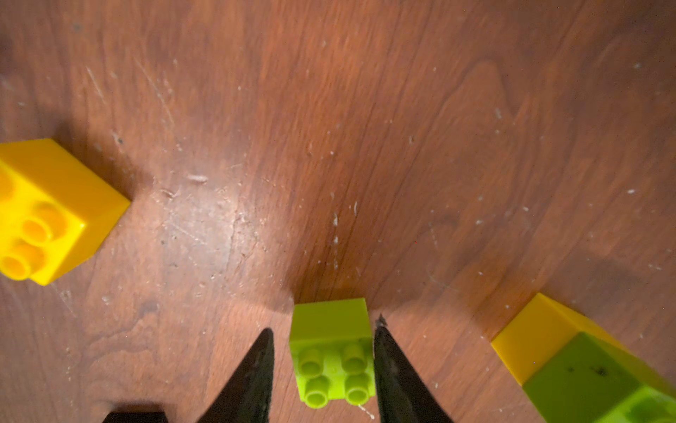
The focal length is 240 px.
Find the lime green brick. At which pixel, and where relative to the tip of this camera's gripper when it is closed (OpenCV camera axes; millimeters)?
(332, 351), offset (0, -2, -8)

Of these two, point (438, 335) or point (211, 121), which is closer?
point (211, 121)

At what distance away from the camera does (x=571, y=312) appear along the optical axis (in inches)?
3.90

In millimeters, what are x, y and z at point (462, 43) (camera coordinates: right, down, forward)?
(40, -47, 71)

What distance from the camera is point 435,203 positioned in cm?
8.9

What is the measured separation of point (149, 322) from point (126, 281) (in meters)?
0.02

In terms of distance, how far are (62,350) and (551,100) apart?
0.23m

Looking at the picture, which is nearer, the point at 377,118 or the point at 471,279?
the point at 377,118

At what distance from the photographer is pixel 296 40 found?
0.232ft

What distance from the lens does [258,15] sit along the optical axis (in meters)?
0.07

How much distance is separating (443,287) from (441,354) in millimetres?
37

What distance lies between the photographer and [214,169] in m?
0.08

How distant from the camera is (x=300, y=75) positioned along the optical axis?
74mm

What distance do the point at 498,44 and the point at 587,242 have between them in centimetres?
8.1

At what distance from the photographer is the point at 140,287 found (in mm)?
101

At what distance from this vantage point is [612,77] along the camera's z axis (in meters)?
0.07

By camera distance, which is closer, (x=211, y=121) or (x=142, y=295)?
(x=211, y=121)

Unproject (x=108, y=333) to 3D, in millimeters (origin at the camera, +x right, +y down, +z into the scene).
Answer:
(-103, 53, 109)
